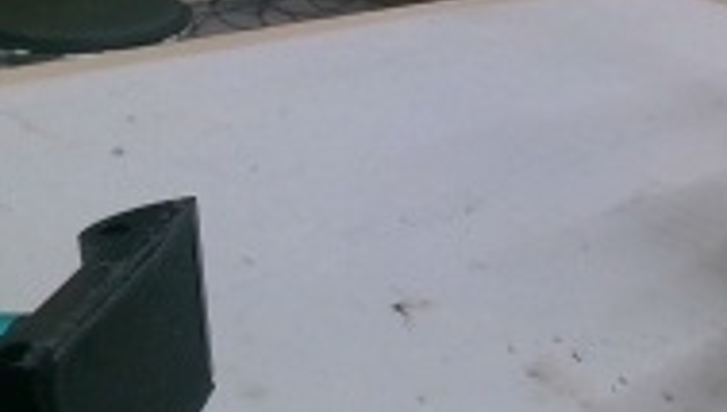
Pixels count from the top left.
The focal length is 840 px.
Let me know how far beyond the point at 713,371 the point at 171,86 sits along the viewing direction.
17.7 centimetres.
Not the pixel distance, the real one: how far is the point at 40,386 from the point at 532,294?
23.7 centimetres.
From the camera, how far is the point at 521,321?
27.1 centimetres.
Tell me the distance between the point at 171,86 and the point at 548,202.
20.1 centimetres.
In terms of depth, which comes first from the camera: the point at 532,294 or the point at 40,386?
The point at 40,386.
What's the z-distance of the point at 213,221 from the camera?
31.8 centimetres.
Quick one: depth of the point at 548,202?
34.6 centimetres.
